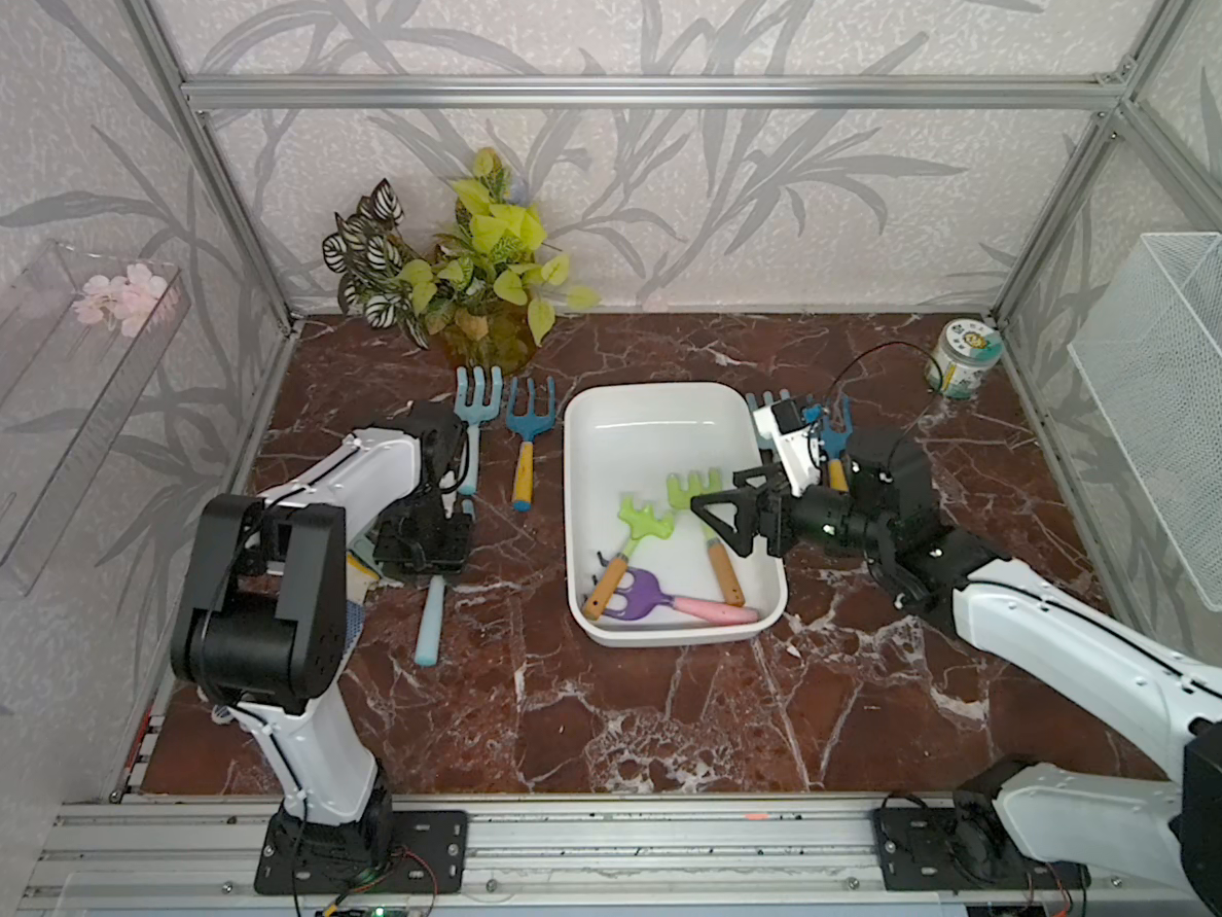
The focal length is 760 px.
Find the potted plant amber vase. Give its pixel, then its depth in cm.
(483, 298), 100.8 cm
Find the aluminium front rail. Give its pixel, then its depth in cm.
(130, 854), 76.9 cm
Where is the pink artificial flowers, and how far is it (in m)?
(136, 298), 0.772 m
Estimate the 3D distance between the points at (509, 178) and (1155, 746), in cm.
91.0
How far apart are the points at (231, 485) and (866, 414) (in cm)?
91.9
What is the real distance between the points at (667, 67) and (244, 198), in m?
0.624
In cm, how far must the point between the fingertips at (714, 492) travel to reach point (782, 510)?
11.0
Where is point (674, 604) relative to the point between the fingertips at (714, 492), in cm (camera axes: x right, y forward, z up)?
-3.5, 9.4, -14.8
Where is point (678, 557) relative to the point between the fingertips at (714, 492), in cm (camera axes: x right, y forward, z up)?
-2.5, 15.2, -10.5
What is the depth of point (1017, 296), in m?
1.213
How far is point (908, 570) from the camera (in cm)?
62.6
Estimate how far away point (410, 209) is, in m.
1.118
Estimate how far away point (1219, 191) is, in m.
0.835
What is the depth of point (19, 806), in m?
0.726
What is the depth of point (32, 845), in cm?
74.8
